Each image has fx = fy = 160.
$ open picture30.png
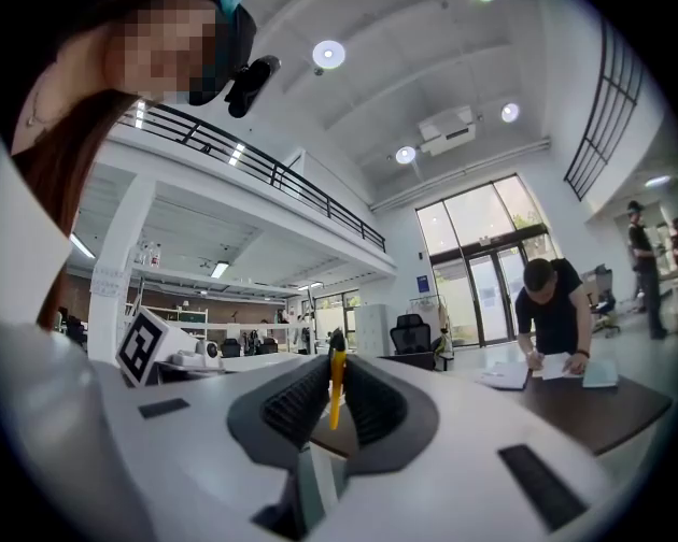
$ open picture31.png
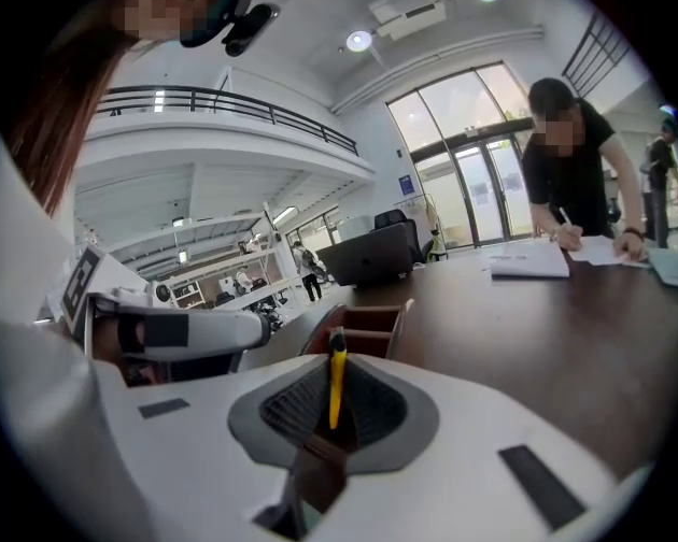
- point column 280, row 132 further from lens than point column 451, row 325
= Yes.
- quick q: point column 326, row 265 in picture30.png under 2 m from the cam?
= No.
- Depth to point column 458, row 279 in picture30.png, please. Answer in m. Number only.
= 3.75
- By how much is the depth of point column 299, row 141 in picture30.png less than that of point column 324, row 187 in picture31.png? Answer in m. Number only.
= 0.77
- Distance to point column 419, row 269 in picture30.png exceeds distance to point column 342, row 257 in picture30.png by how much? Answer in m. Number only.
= 1.23
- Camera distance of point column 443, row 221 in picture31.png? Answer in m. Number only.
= 3.49
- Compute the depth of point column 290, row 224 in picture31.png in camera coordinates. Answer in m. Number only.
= 5.89
